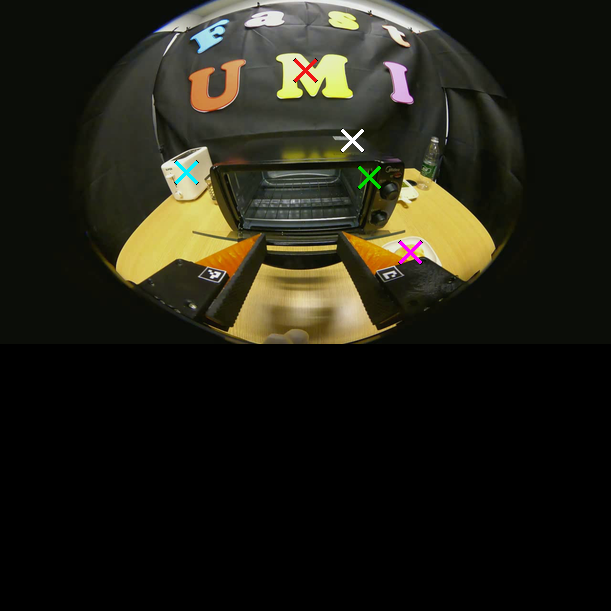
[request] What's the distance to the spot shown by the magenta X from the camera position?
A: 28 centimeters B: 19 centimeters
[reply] B: 19 centimeters
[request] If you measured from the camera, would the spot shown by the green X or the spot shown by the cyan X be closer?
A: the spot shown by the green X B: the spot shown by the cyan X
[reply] A: the spot shown by the green X
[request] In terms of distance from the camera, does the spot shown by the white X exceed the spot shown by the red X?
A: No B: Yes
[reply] A: No
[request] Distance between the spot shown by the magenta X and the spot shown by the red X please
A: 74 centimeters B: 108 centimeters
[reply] A: 74 centimeters
